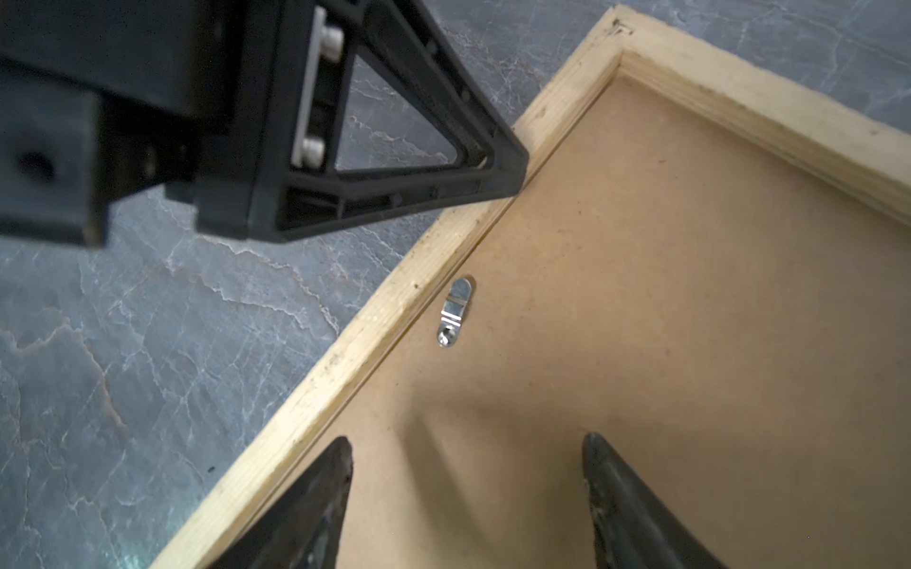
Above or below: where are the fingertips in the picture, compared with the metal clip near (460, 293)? Below
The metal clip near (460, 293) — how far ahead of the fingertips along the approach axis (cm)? Approximately 4.5 cm
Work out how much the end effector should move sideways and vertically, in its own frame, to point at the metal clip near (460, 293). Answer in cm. 0.1 cm left, 2.6 cm up
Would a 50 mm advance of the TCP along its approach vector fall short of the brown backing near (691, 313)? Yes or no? No
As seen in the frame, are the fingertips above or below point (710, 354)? Below
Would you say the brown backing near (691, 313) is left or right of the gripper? Right
